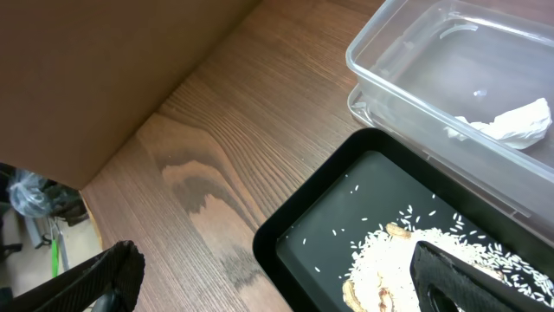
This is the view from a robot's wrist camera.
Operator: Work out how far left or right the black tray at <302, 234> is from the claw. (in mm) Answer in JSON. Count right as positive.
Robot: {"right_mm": 29}
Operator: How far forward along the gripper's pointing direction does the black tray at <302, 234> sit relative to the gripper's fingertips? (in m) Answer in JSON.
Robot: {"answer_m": 0.178}
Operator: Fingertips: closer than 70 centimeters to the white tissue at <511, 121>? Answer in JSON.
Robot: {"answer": true}
